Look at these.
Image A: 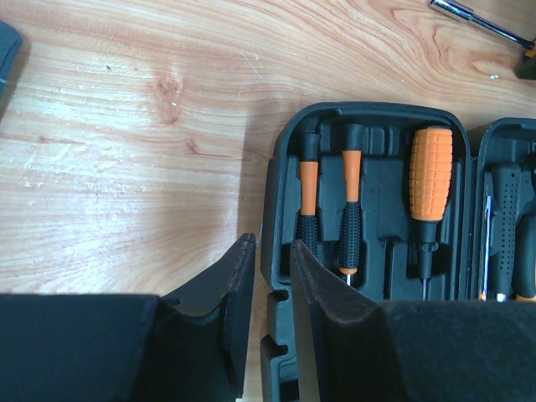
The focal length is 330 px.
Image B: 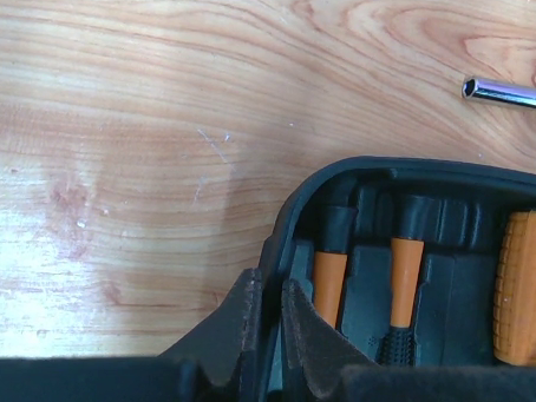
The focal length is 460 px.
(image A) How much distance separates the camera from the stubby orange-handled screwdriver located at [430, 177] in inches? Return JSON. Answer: {"estimate_in": 8.5}
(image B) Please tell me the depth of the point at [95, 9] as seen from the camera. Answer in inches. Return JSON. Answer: {"estimate_in": 6.2}
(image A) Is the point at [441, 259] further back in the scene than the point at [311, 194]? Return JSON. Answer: {"estimate": true}
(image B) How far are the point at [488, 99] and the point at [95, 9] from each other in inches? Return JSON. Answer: {"estimate_in": 6.2}
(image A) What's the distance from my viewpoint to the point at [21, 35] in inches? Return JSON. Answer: {"estimate_in": 6.4}
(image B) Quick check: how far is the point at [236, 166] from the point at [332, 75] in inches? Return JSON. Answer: {"estimate_in": 2.0}
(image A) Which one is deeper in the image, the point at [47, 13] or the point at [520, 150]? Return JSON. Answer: {"estimate": "point at [520, 150]"}
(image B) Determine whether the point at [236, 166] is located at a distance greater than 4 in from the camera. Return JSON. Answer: {"estimate": true}
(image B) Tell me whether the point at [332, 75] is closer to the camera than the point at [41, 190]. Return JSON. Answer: {"estimate": false}
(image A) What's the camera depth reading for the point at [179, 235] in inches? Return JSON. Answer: {"estimate_in": 7.7}
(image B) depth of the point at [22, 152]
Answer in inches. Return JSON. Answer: {"estimate_in": 6.0}
